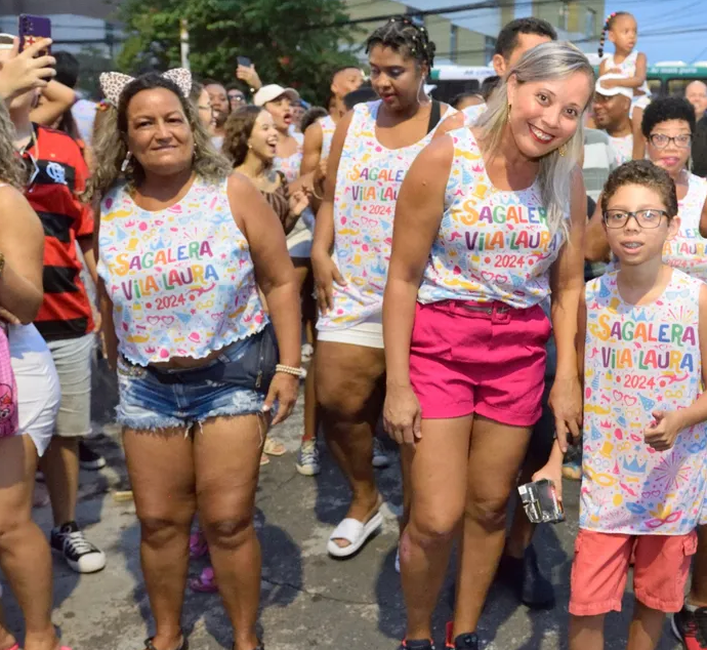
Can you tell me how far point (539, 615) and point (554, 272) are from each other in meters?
1.34

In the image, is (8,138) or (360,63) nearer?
(8,138)

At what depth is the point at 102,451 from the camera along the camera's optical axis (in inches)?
201

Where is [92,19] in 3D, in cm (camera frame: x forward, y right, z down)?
(2941, -890, -1040)

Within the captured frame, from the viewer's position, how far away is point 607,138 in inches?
192

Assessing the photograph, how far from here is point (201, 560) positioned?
147 inches

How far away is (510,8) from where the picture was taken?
128 feet

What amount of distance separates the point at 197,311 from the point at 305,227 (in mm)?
2824

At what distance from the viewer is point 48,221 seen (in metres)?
3.68

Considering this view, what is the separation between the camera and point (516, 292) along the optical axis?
258 centimetres

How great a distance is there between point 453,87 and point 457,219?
1660 cm

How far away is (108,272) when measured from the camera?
271cm

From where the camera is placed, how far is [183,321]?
268 cm

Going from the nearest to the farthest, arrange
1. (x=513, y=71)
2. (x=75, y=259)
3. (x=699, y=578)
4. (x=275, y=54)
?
(x=513, y=71), (x=699, y=578), (x=75, y=259), (x=275, y=54)

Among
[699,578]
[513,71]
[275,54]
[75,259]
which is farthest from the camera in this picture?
[275,54]

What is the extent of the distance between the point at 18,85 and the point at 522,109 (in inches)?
70.5

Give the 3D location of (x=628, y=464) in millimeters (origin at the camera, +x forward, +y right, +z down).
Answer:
(2470, 789, 401)

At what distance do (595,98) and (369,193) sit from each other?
3307 mm

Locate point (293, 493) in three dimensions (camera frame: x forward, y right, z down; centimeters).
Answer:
(445, -31, 87)

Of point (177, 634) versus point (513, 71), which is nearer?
point (513, 71)

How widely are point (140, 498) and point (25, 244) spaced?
0.89 metres

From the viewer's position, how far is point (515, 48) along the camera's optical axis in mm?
3651

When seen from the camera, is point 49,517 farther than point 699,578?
Yes
